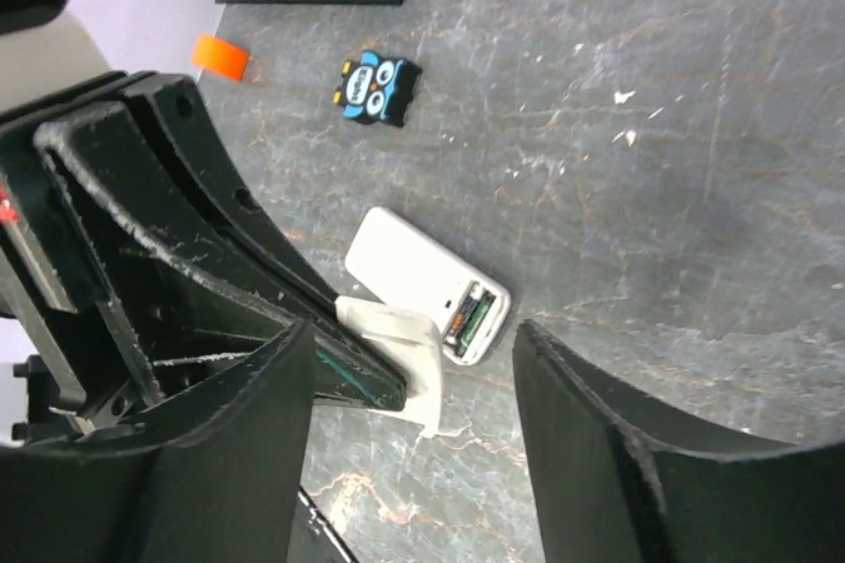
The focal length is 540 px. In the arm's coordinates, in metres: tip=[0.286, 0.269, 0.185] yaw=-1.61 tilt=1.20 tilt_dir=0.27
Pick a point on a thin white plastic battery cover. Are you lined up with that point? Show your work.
Thin white plastic battery cover: pixel (398, 332)
Going straight down, the gripper lands at: (623, 352)
Gap right in the image ≈ -0.013 m
Gap up in the image ≈ 0.000 m
Image right, in the arm's axes = (cos(yaw), sin(yaw)) = (cos(-1.61), sin(-1.61)) = (-0.039, -0.999)
Image up, in the arm's axes = (-sin(yaw), cos(yaw)) = (0.999, -0.039)
Move = gap right × image right + gap up × image up = -0.013 × (-0.039, -0.999) + 0.000 × (0.999, -0.039) = (0.001, 0.013) m
New position = tip + move = (0.286, 0.269) + (0.001, 0.013) = (0.287, 0.282) m
Distance to move = √(0.001² + 0.013²) = 0.013 m
Lined up (within 0.02 m)? 0.013 < 0.02, so yes
